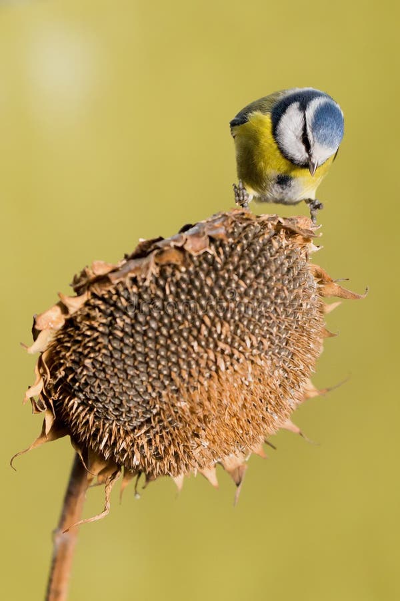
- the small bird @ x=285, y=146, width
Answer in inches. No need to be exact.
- about 2 inches
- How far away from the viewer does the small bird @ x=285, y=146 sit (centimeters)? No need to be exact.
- about 38 centimeters
